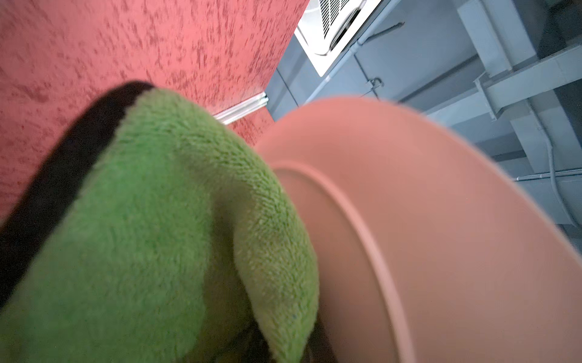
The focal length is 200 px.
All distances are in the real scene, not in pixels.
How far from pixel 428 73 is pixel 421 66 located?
97 millimetres

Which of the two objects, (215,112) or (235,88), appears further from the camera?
(215,112)

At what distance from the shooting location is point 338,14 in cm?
156.2

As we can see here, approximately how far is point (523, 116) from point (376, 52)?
1462mm

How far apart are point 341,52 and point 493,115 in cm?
117.7

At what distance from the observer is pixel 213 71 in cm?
44.7

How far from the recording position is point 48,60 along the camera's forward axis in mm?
238

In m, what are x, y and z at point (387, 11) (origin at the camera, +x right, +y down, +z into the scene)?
(0.673, -1.078, 1.387)

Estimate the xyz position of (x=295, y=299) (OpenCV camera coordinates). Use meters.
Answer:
(0.002, 0.036, 0.065)

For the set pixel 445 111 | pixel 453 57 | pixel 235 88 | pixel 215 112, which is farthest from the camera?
pixel 453 57

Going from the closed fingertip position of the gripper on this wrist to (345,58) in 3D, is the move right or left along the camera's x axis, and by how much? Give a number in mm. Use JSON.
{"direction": "right", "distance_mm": 494}

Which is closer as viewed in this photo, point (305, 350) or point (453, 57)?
point (305, 350)

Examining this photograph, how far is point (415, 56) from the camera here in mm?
2029

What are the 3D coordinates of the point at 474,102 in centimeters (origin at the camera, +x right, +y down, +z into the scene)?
(127.7, -50.3, 139.8)

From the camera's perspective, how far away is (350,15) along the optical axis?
4.928ft

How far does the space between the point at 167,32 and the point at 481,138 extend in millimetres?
2620

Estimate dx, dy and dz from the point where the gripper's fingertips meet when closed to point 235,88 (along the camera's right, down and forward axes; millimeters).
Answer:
(-153, -296, 487)

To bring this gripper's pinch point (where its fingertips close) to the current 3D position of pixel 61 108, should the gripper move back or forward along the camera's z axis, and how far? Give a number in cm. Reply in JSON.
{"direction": "forward", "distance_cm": 21.2}

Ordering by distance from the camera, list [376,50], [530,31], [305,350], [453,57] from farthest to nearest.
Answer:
[376,50]
[453,57]
[530,31]
[305,350]

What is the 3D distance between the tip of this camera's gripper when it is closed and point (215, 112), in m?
0.672

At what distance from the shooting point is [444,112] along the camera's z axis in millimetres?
1574

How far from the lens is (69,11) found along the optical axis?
20.9 centimetres

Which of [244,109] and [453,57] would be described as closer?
[244,109]

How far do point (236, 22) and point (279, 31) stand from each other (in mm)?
135

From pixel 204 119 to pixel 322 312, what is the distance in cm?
7.9

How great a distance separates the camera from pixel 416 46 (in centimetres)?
197.4

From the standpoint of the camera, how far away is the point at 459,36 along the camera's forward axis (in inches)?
67.75
